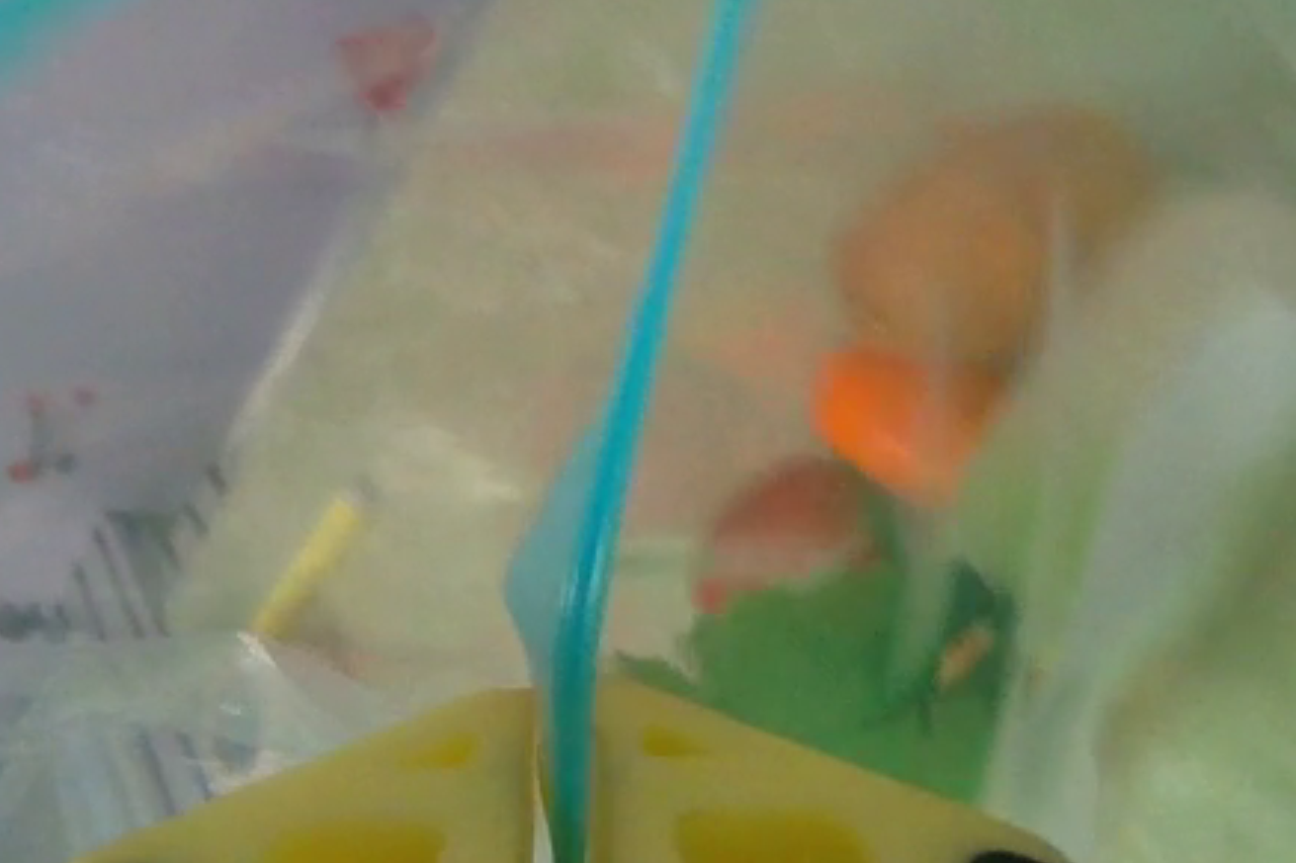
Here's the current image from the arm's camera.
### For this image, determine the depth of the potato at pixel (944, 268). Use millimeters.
Roughly 361 millimeters.

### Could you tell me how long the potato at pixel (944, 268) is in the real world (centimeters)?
Roughly 9.4 centimeters.

